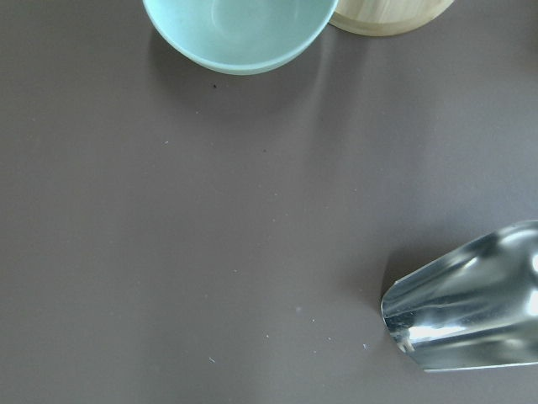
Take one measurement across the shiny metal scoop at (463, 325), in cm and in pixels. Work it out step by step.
Real size ≈ 8.8 cm
Opposite edges: (458, 248), (466, 368)
Size in pixels = √((466 - 458)² + (368 - 248)²) = 120 px
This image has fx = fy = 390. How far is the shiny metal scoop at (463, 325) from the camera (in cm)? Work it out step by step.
Distance from the camera = focal length × real size / size in pixels = 390 × 8.8 / 120 = 28.6 cm
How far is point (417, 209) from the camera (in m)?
0.302
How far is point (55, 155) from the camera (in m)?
0.311
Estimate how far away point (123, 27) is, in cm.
31.3
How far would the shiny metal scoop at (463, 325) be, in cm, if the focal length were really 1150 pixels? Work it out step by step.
Distance from the camera = focal length × real size / size in pixels = 1150 × 8.8 / 120 = 84.3 cm
